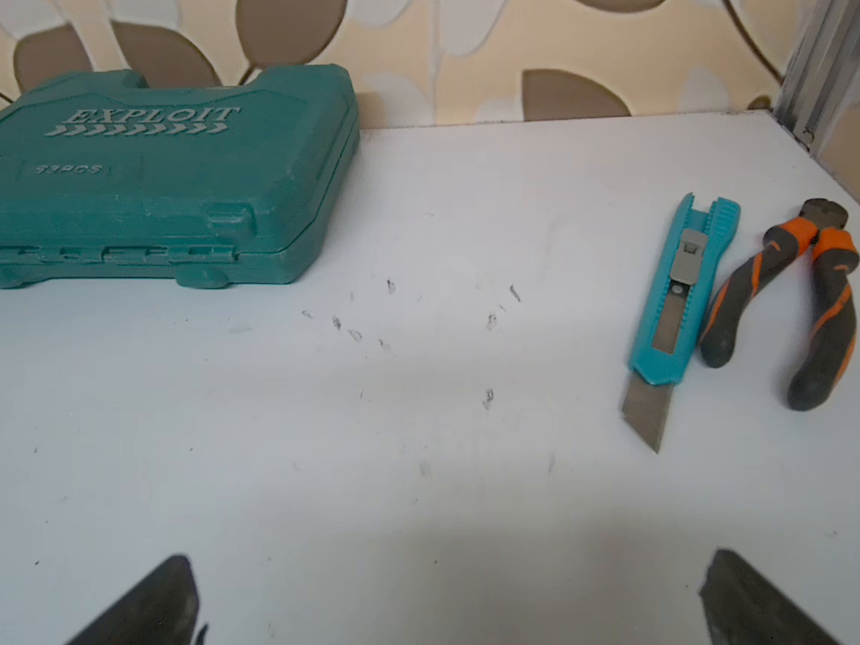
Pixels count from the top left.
Compared with the jaws, the teal utility knife located at <702, 232> is off to the right.
The teal utility knife located at <702, 232> has a depth from the camera of 11.6 inches.
